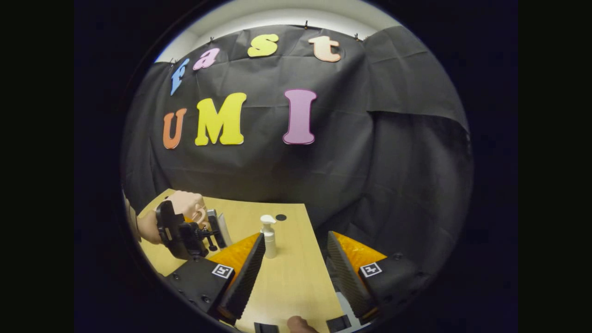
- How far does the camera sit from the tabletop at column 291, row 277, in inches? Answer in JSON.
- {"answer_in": 13.2}
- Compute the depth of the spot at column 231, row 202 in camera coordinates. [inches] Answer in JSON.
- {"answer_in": 31.2}
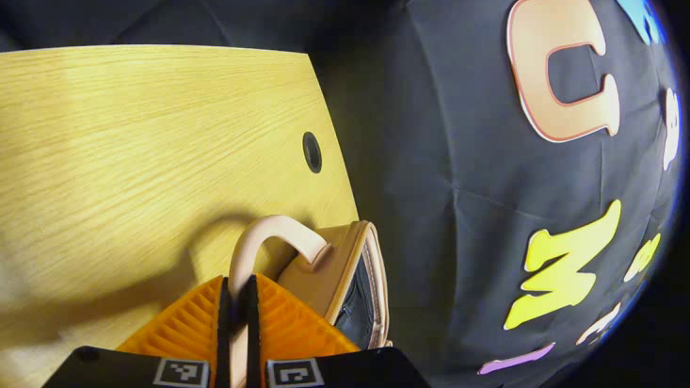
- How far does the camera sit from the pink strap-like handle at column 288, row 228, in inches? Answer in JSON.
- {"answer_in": 7.0}
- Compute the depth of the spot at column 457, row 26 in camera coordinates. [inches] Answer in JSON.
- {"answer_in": 15.6}
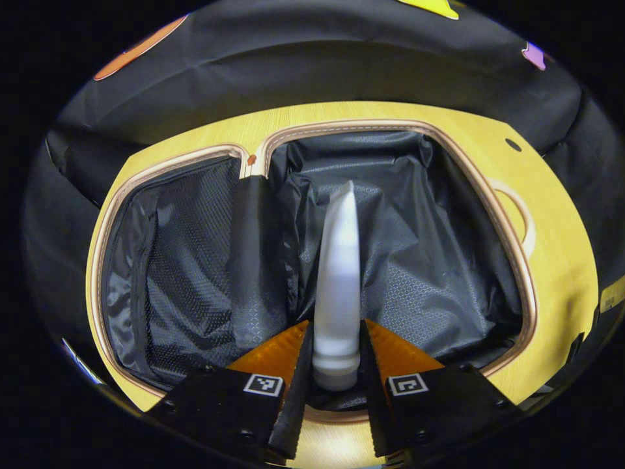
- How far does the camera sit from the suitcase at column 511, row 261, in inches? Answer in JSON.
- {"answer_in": 4.6}
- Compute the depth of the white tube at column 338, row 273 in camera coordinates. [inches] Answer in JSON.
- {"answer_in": 5.4}
